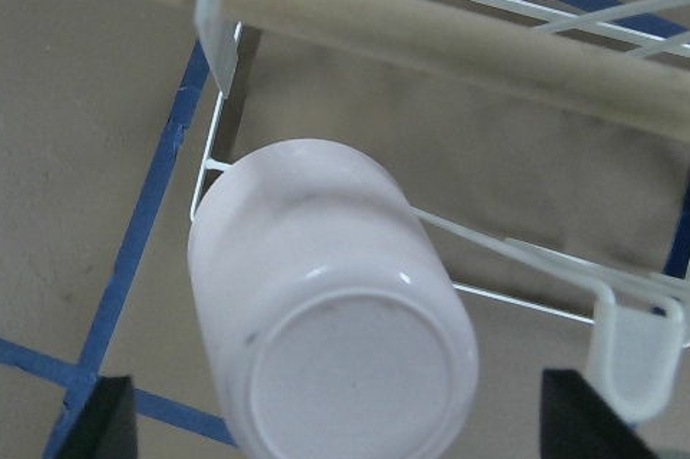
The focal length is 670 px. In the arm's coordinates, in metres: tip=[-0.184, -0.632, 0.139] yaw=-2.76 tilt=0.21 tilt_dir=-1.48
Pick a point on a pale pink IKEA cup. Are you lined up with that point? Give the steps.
Pale pink IKEA cup: pixel (330, 379)
Going straight down, the gripper lands at: (333, 387)
Error right in the picture ≈ -0.003 m
Error up in the picture ≈ 0.008 m
Picture right, in the arm's axes = (cos(yaw), sin(yaw)) = (cos(-2.76), sin(-2.76)) = (-0.928, -0.372)
Picture up, in the arm's axes = (-sin(yaw), cos(yaw)) = (0.372, -0.928)
Move = error right * picture right + error up * picture up = -0.003 * (-0.928, -0.372) + 0.008 * (0.372, -0.928) = (0.006, -0.006) m
New position = tip + move = (-0.184, -0.632) + (0.006, -0.006) = (-0.178, -0.638) m
Length of the move = sqrt(0.006^2 + (-0.006)^2) = 0.008 m
Lined up (within 0.02 m)? 0.008 < 0.02, so yes
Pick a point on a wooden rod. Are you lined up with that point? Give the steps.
Wooden rod: pixel (466, 40)
Going straight down, the gripper lands at: (333, 387)
Error right in the picture ≈ 0.022 m
Error up in the picture ≈ 0.074 m
Picture right, in the arm's axes = (cos(yaw), sin(yaw)) = (cos(-2.76), sin(-2.76)) = (-0.928, -0.372)
Picture up, in the arm's axes = (-sin(yaw), cos(yaw)) = (0.372, -0.928)
Move = error right * picture right + error up * picture up = 0.022 * (-0.928, -0.372) + 0.074 * (0.372, -0.928) = (0.007, -0.077) m
New position = tip + move = (-0.184, -0.632) + (0.007, -0.077) = (-0.177, -0.709) m
Length of the move = sqrt(0.007^2 + (-0.077)^2) = 0.077 m
Lined up (within 0.02 m)? 0.077 >= 0.02, so no
